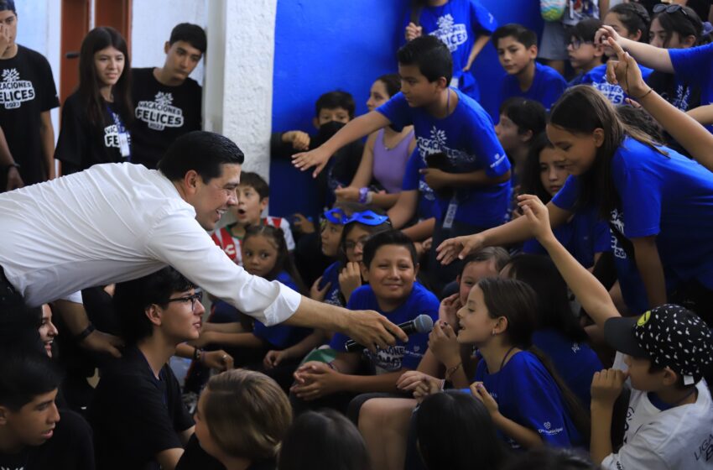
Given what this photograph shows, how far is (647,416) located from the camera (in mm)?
3232

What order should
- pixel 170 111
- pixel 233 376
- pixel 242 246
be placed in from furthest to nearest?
pixel 170 111, pixel 242 246, pixel 233 376

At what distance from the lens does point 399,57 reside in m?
5.27

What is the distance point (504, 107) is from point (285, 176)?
1975 mm

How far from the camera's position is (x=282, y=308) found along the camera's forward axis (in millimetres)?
3465

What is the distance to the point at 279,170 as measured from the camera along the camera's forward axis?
7.11 m

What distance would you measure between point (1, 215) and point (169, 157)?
61 cm

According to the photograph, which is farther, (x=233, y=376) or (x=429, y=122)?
(x=429, y=122)

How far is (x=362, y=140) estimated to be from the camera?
22.4ft

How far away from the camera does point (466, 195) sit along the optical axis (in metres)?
5.38

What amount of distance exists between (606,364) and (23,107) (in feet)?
12.7

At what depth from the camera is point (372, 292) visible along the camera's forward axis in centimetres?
464

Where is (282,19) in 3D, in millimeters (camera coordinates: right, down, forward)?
(-503, -1457, 6996)

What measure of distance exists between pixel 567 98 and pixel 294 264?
7.86 feet

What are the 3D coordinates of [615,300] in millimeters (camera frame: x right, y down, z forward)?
(1035, 263, 4133)

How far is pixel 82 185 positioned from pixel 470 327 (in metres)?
1.44

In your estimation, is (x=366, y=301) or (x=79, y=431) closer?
(x=79, y=431)

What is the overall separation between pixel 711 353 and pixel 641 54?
5.78 feet

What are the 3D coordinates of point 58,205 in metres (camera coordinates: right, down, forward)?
(-1.02, -0.10, 3.52)

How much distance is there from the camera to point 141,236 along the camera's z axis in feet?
11.2

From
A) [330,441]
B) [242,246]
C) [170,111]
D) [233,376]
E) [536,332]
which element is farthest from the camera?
[170,111]

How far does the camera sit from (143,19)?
9.88 metres

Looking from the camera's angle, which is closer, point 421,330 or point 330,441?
point 330,441
